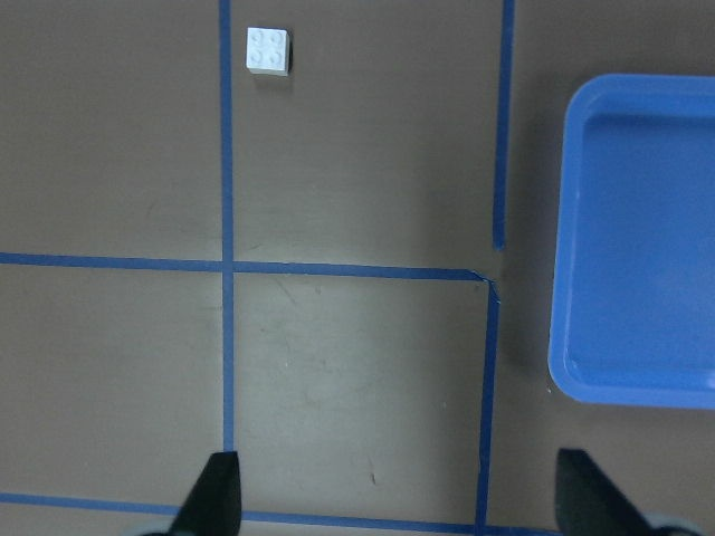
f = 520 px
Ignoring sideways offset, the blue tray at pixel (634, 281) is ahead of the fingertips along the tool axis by 0.30 m.
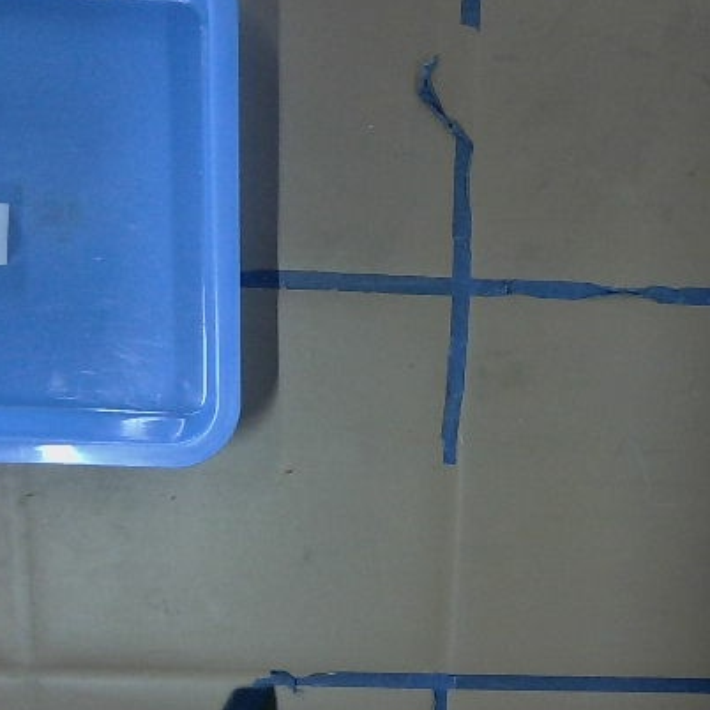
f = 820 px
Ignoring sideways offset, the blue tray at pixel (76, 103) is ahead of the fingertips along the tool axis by 0.29 m.
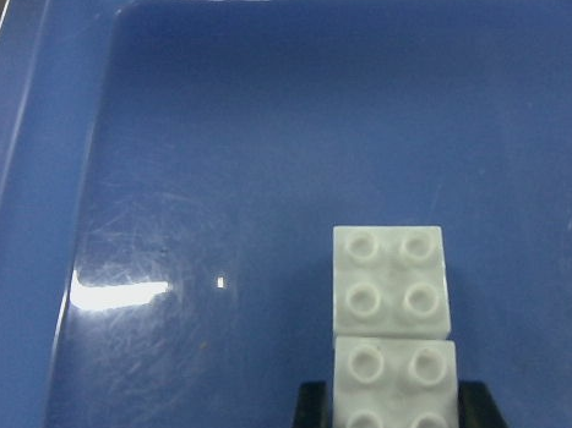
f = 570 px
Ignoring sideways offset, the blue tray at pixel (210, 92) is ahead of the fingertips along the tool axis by 0.06 m.
